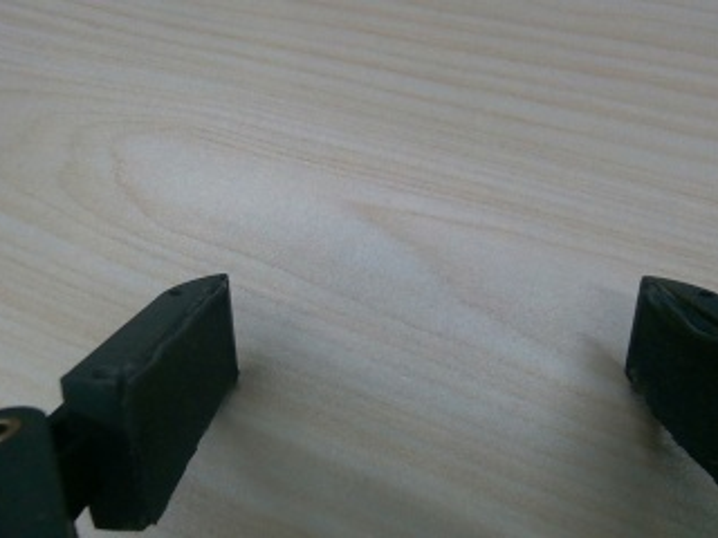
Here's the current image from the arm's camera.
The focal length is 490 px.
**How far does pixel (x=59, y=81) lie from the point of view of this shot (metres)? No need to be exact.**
The camera is 0.15 metres from pixel (x=59, y=81).

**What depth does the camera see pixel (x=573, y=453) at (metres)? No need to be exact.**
Roughly 0.09 metres from the viewpoint.

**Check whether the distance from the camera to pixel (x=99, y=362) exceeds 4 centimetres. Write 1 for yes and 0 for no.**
1

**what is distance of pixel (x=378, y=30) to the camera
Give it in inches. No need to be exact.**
Close to 6 inches.

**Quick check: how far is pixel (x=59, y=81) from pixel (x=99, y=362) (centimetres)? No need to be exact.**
Best guess: 13 centimetres.

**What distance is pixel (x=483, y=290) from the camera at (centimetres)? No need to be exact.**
I'd say 11 centimetres.

